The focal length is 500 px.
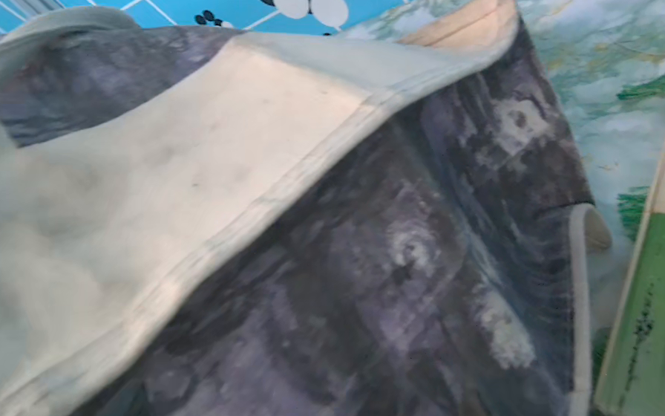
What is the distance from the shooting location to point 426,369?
194mm

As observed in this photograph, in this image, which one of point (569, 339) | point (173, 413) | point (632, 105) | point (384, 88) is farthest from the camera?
point (632, 105)

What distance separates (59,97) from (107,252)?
78 millimetres

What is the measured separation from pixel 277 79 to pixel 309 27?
509 mm

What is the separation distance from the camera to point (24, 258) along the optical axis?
0.16 m

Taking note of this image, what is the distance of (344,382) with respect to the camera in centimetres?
18.1

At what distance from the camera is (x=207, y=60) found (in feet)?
0.72

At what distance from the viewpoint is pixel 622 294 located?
0.30m

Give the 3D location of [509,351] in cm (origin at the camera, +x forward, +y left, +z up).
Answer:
(21.5, -6.8, -5.0)

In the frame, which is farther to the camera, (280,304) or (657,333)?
(657,333)

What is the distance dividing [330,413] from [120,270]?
0.269 feet

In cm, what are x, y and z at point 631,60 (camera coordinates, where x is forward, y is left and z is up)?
(37.1, -21.3, 10.2)

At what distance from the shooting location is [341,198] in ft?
0.62

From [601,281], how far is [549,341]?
8.9cm

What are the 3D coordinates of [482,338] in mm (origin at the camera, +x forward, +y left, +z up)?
(208, -56, -44)

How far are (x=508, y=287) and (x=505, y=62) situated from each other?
0.11 m

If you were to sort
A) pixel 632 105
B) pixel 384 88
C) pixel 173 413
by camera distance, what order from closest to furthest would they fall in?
pixel 173 413
pixel 384 88
pixel 632 105

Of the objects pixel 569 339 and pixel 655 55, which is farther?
pixel 655 55

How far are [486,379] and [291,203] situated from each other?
9.8 cm

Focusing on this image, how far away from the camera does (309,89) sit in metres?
0.20

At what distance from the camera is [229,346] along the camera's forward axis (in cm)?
17.1

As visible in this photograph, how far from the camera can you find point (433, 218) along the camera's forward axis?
20.4cm

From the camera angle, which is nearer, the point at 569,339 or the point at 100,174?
the point at 100,174
